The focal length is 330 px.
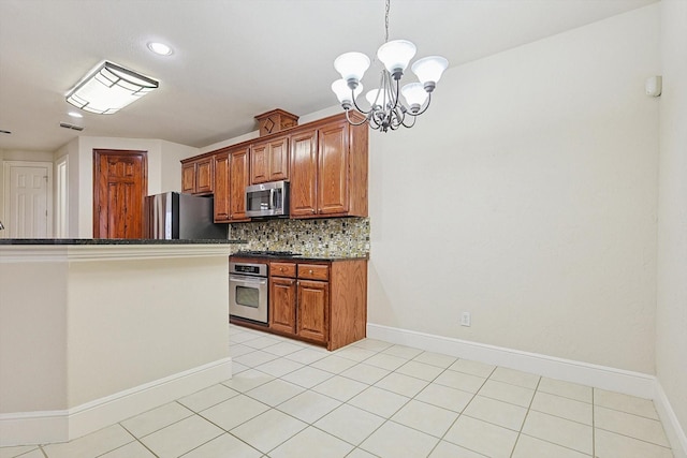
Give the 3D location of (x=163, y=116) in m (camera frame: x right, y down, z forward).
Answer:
(-2.33, -1.46, 4.28)

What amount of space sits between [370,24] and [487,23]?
0.86 m

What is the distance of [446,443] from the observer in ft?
5.57

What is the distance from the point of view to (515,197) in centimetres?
270

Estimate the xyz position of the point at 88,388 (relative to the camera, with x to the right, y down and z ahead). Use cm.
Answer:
(-138, 86, 179)

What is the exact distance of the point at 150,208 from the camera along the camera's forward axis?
4840 mm

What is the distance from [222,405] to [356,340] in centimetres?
164

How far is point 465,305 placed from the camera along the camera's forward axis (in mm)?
2941

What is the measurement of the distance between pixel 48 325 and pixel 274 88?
109 inches

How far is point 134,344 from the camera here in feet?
6.51

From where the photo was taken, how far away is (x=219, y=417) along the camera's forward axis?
1.92m

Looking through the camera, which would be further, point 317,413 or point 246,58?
point 246,58

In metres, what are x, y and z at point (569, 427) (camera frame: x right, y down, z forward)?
(1.26, 1.11, 1.85)

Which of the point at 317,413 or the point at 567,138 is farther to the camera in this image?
the point at 567,138

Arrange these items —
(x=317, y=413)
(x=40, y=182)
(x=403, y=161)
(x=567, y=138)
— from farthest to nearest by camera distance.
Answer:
(x=40, y=182)
(x=403, y=161)
(x=567, y=138)
(x=317, y=413)

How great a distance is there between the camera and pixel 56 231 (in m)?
5.88

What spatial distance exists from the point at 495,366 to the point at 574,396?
601 mm

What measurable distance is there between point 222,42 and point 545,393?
3549 mm

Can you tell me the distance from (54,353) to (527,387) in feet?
9.56

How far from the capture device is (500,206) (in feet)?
9.09

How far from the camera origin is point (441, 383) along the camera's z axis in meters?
2.41

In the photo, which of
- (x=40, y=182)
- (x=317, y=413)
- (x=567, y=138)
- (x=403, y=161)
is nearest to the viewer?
(x=317, y=413)

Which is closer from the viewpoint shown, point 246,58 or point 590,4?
point 590,4
